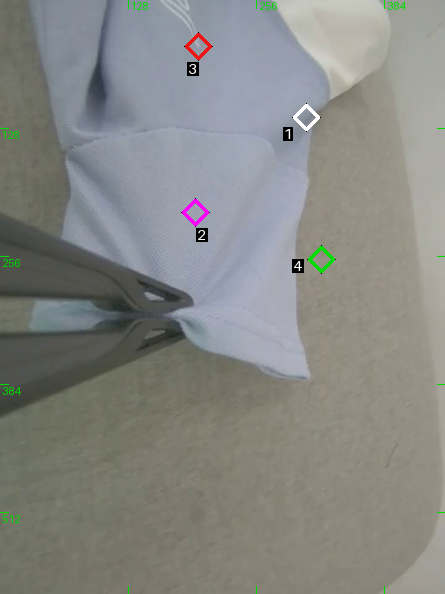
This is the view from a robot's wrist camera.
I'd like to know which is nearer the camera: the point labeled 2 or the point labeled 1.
The point labeled 2.
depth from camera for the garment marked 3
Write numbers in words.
Sixteen centimetres.
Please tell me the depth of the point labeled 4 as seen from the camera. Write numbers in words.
Twenty-one centimetres.
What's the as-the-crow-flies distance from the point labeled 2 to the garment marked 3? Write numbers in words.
Nine centimetres.
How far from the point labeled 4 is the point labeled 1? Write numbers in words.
Nine centimetres.
